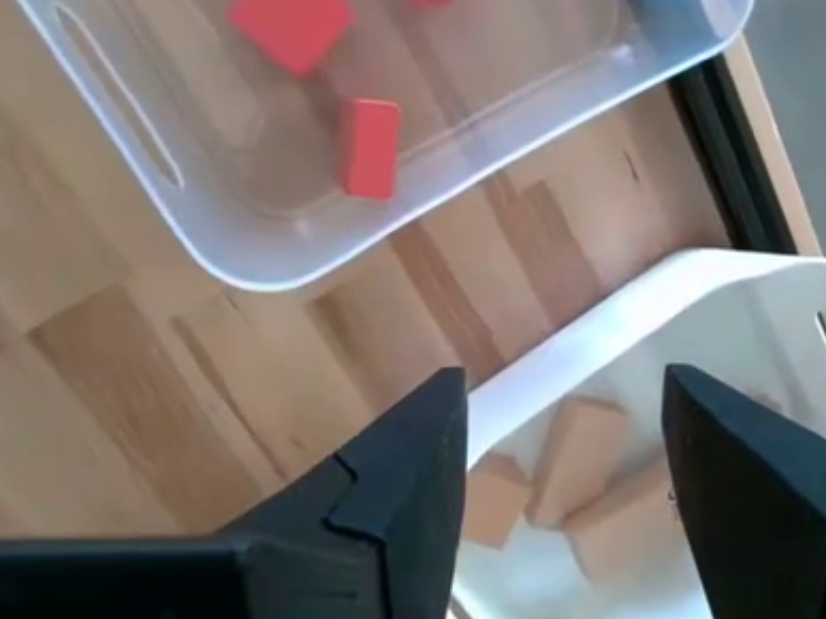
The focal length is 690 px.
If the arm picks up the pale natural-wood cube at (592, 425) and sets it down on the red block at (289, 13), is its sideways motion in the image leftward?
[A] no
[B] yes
[B]
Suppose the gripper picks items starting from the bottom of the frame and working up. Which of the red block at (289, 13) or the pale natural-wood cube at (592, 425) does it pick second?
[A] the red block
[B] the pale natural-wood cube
[A]
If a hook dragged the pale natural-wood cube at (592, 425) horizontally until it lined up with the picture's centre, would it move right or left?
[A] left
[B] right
[A]
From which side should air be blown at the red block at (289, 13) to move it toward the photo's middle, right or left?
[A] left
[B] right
[A]
